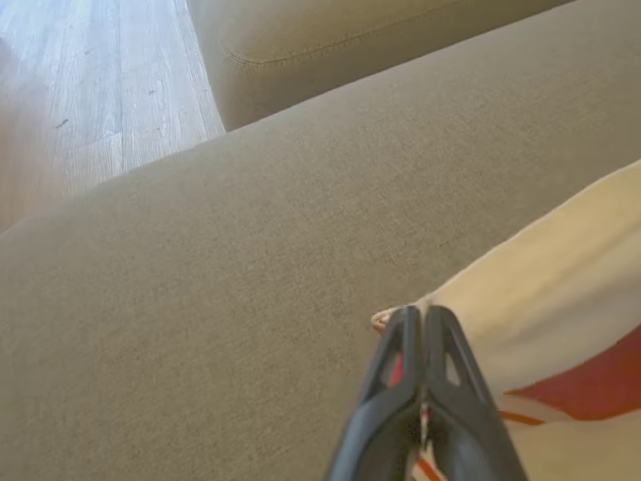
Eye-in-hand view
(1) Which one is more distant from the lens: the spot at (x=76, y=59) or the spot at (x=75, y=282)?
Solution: the spot at (x=76, y=59)
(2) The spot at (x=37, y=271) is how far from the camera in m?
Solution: 0.370 metres
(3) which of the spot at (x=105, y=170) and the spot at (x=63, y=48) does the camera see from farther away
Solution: the spot at (x=63, y=48)
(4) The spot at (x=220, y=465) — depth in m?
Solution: 0.219 metres
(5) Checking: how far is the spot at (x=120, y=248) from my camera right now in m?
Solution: 0.350 metres
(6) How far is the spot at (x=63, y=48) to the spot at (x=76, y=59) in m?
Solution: 0.135 metres
